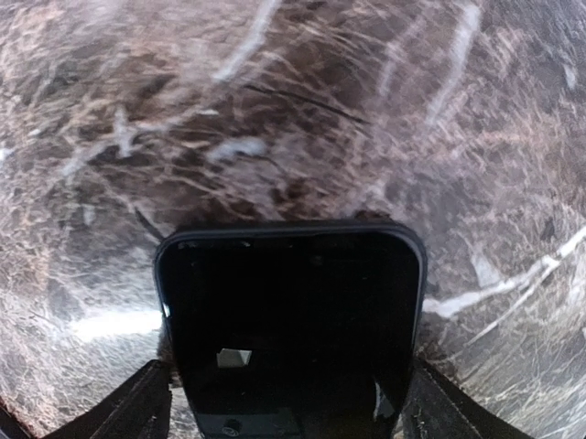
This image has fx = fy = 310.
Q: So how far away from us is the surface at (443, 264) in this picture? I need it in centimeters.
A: 8.5 cm.
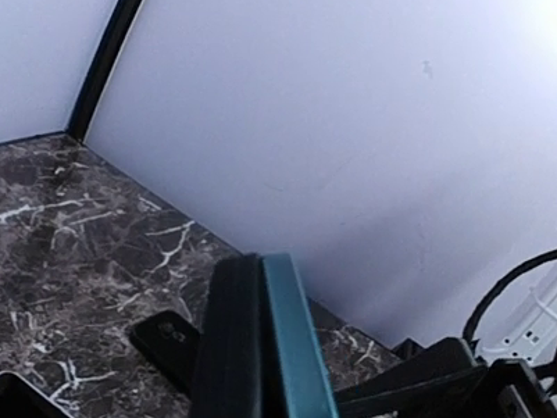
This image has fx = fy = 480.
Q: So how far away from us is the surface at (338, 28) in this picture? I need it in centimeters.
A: 69.9 cm.
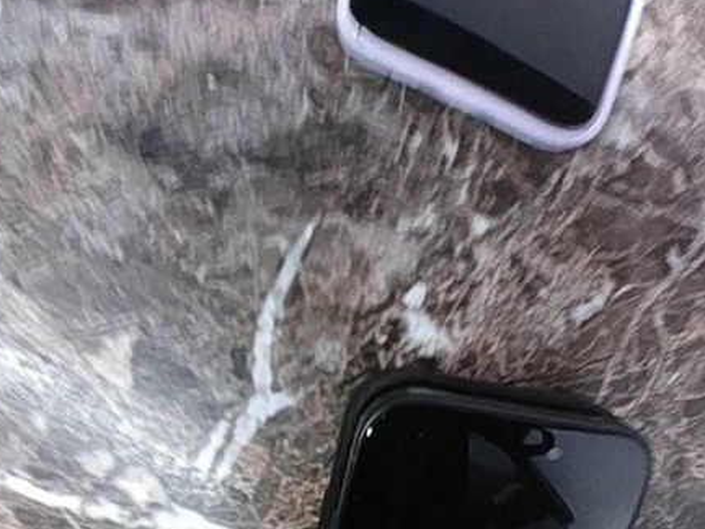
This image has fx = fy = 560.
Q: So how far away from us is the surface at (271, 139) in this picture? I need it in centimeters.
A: 14.0 cm.
